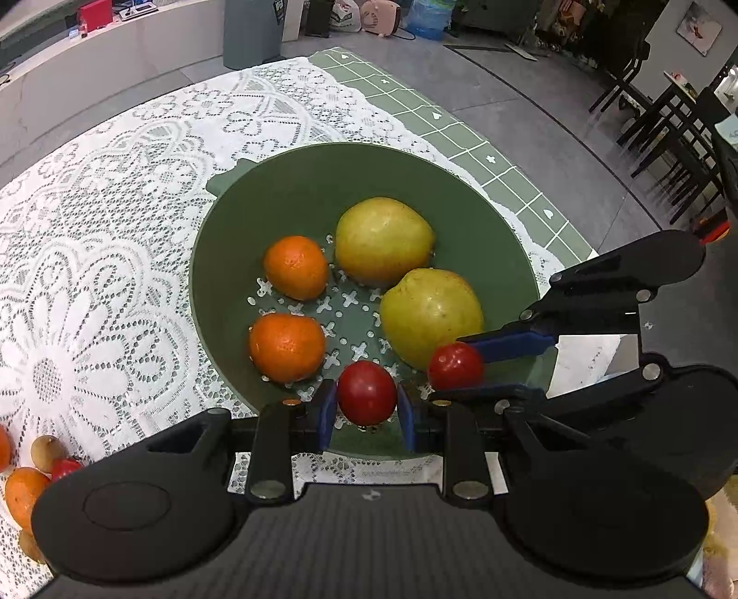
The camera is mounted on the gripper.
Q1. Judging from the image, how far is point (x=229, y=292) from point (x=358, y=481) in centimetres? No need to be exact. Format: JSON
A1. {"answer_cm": 14}

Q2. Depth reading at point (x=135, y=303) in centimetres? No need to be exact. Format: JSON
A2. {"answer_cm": 21}

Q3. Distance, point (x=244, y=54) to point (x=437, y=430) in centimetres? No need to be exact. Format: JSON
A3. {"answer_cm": 149}

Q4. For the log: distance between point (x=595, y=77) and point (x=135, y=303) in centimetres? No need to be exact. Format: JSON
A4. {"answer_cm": 521}

